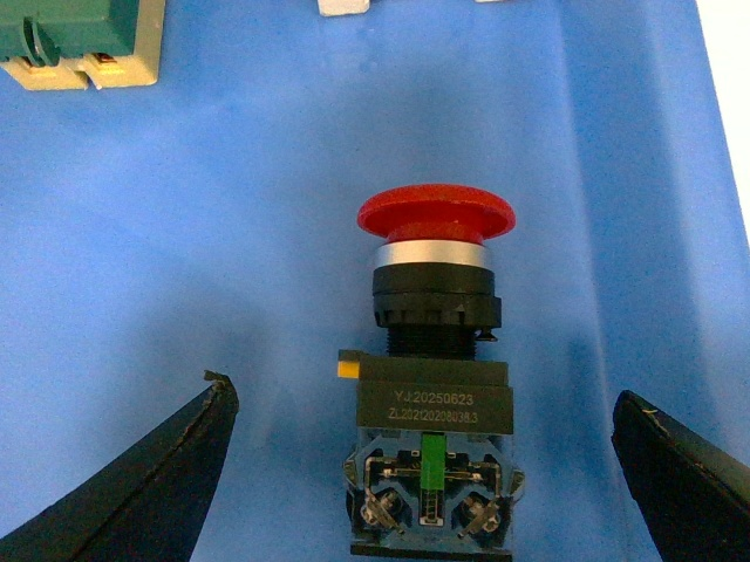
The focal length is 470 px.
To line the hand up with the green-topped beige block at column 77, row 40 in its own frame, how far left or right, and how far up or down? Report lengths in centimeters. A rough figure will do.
The sideways and vertical offset from the gripper's axis to the green-topped beige block at column 77, row 40 is 9 centimeters left and 6 centimeters up.
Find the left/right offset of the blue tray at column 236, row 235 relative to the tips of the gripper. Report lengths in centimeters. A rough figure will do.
About 5 centimeters left.
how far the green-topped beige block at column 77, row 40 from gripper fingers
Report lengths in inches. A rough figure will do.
The fingertips are 5 inches from the green-topped beige block at column 77, row 40.
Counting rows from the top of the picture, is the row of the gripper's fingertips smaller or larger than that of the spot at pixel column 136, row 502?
The row number is smaller for the gripper's fingertips.
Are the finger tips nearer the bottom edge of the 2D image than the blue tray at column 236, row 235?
Yes.
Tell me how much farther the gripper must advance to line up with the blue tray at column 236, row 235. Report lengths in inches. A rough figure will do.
The blue tray at column 236, row 235: 2 inches.
